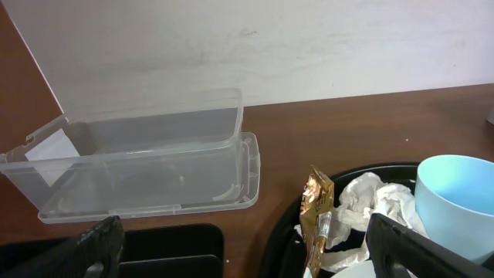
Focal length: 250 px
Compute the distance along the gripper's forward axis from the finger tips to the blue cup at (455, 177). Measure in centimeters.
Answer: 13.1 centimeters
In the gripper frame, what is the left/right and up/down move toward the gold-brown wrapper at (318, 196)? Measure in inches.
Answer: Right by 3.1 inches; down by 4.1 inches
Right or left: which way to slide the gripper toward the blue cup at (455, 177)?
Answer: Right
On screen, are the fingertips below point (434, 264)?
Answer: No
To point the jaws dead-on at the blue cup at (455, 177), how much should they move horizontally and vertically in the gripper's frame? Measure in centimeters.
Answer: Right by 20.3 centimeters; down by 6.7 centimeters
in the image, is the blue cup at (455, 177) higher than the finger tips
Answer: Yes
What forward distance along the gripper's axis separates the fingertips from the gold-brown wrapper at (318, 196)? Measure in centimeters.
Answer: 14.9 centimeters
